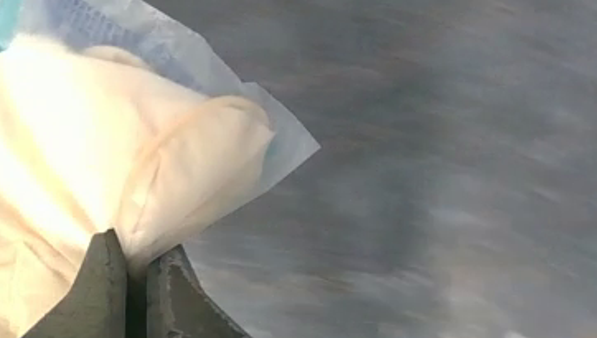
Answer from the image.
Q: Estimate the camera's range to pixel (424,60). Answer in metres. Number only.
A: 0.209
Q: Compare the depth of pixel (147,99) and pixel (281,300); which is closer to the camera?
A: pixel (147,99)
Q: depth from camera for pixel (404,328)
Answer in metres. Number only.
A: 0.211
